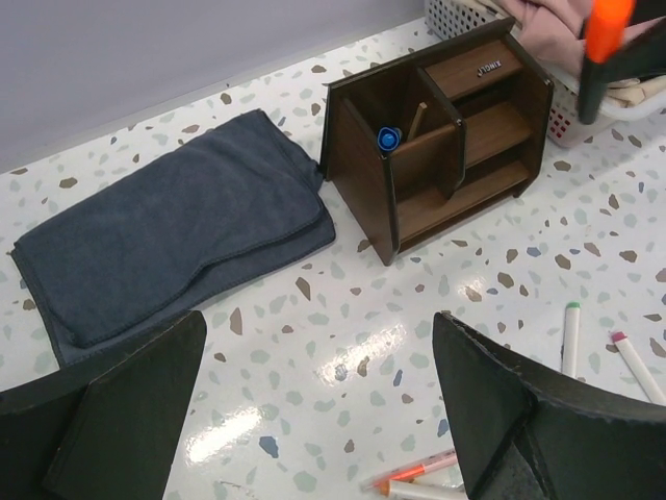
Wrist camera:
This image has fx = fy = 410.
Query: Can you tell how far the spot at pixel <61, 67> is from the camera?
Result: Roughly 43.4 centimeters.
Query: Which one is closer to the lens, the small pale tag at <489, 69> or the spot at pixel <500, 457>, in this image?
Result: Closer: the spot at pixel <500, 457>
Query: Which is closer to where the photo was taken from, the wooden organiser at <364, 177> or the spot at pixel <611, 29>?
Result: The closer one is the spot at pixel <611, 29>.
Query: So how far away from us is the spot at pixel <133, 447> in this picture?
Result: Around 9.5 centimeters.
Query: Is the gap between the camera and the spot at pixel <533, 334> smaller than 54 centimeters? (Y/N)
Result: Y
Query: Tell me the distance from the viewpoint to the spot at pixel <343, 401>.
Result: It's roughly 37.1 centimeters from the lens.
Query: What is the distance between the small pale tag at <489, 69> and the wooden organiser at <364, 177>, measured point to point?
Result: Around 15.2 centimeters.
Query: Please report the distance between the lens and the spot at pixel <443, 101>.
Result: Around 34.6 centimeters.
